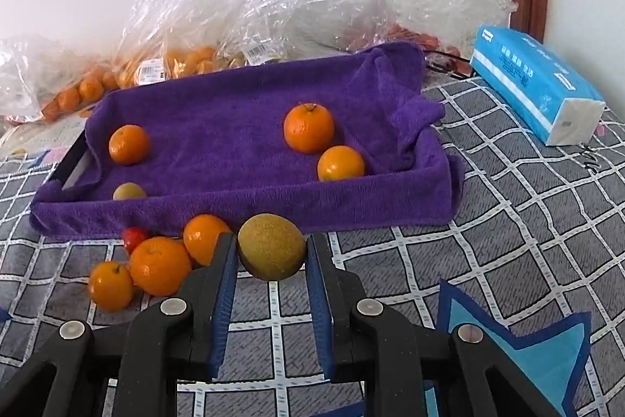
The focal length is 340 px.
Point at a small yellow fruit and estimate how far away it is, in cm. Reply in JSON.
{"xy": [272, 245], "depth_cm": 10.8}
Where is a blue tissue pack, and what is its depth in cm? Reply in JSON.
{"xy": [547, 93], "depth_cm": 21.8}
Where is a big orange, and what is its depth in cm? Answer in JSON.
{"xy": [161, 265], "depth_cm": 18.6}
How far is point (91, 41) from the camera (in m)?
0.506
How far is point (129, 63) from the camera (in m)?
0.457
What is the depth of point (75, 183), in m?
0.286
